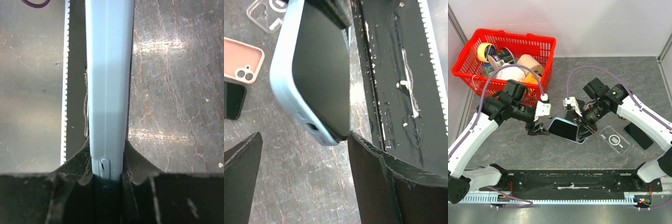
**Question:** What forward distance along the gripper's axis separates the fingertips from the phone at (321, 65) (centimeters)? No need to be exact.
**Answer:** 2 centimeters

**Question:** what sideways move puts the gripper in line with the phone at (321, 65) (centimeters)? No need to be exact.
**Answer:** right 1 centimeter

